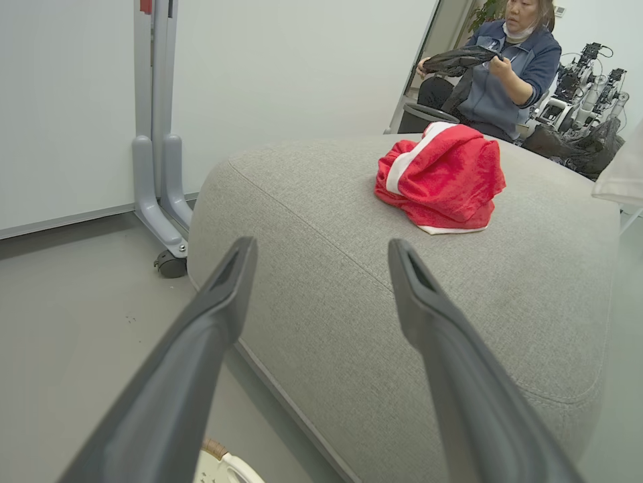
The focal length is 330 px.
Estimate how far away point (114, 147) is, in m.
0.65
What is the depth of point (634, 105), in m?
2.87
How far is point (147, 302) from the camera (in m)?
0.62
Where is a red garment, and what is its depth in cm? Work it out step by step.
Pixel: (439, 180)
Endpoints: (388, 153), (492, 199)
Size in the image = √((492 − 388)² + (199 − 153)²) = 114 px
Real size ≈ 13.2 cm
Distance from the camera = focal length × real size / size in the image = 330 × 13.2 / 114 = 38.2 cm
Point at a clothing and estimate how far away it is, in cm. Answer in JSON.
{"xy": [489, 106], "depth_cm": 160.1}
